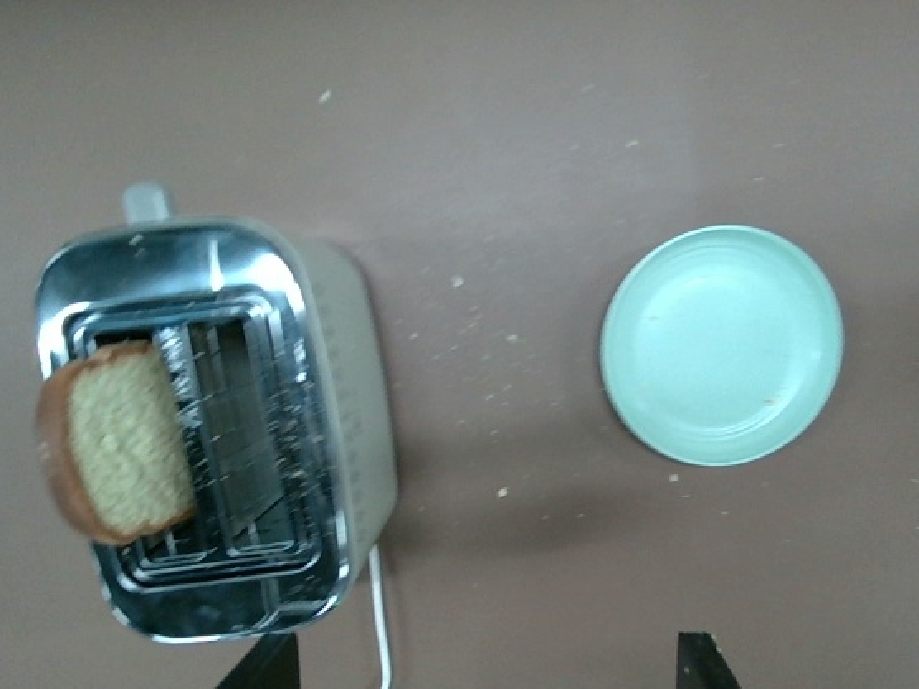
Input: What is the maximum extent of the slice at 108,430 (mm)? Number only.
Output: 101
Input: Is the breadth of the slice at 108,430 smaller than 90 mm? Write 1 for yes and 0 for no.
Output: 1
Input: Distance between the toaster at 255,314 and the slice at 108,430 please
In mm, please. Number only.
Output: 97
